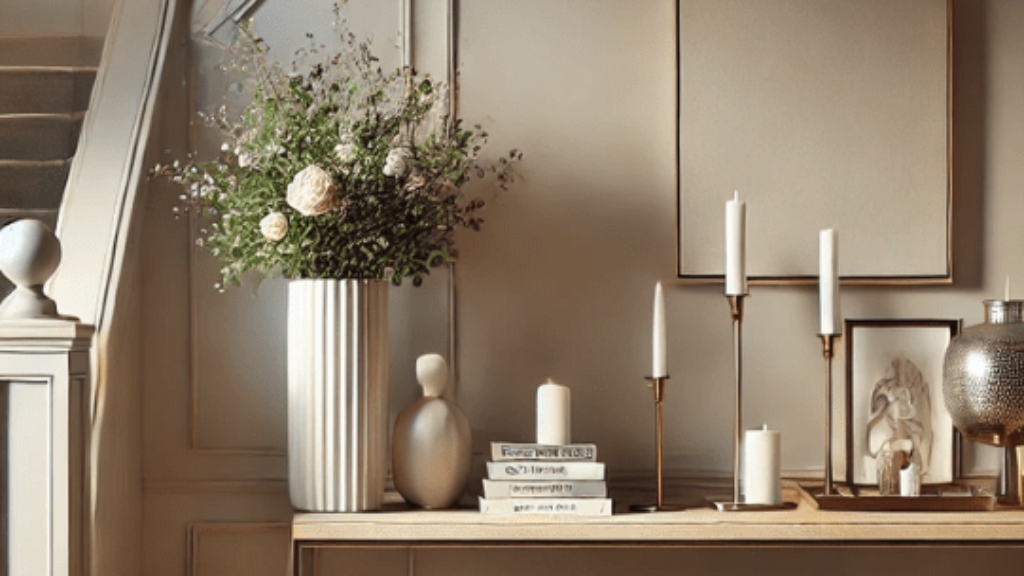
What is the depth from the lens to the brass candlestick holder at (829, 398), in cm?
334.6
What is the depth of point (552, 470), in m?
3.264
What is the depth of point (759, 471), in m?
3.287
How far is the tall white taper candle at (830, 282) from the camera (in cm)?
332.0
